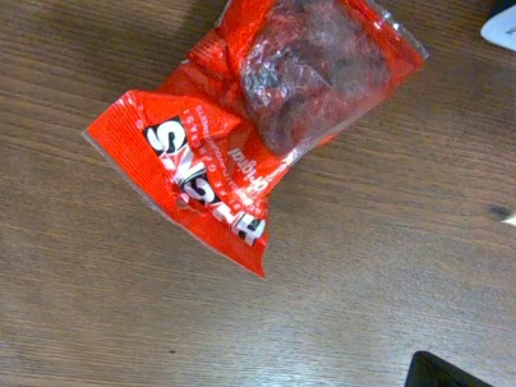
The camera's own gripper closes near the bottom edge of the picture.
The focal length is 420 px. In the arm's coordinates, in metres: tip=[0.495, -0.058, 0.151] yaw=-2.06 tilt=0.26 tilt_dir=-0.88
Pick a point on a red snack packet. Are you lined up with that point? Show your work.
Red snack packet: at (299, 61)
Spot straight below the gripper: (178, 230)
Gap right in the picture ≈ 0.056 m
Gap up in the picture ≈ 0.090 m
Picture right, in the arm's axes = (cos(yaw), sin(yaw)) = (cos(-2.06), sin(-2.06)) = (-0.470, -0.883)
Picture up, in the arm's axes = (-sin(yaw), cos(yaw)) = (0.883, -0.470)
Move = gap right · picture right + gap up · picture up = 0.056 · (-0.470, -0.883) + 0.090 · (0.883, -0.470) = (0.053, -0.092) m
Target = tip + move = (0.495, -0.058) + (0.053, -0.092) = (0.548, -0.150) m
Distance to move = √(0.053² + (-0.092)²) = 0.106 m
Lined up (within 0.02 m)? 0.106 ≥ 0.02, so no
